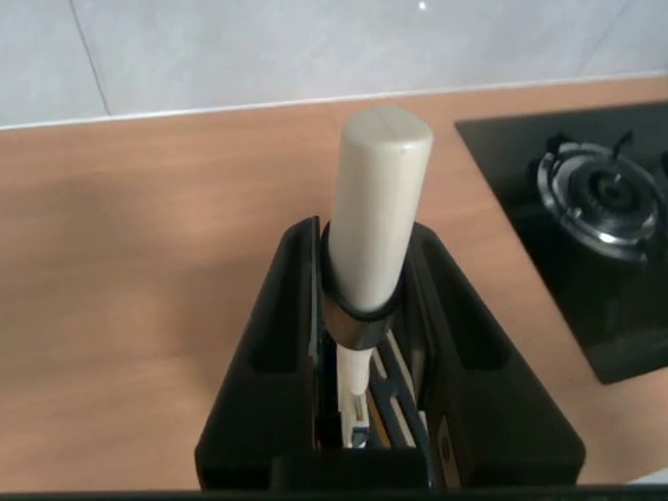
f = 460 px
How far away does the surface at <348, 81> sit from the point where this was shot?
About 69.4 centimeters.
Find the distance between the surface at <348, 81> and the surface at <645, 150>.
About 53.2 centimeters.
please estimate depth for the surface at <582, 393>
About 53.4 centimeters.
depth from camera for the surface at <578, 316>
About 57.7 centimeters.
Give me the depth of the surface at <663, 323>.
About 59.4 centimeters.
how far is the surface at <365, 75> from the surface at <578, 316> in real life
About 45.9 centimeters.
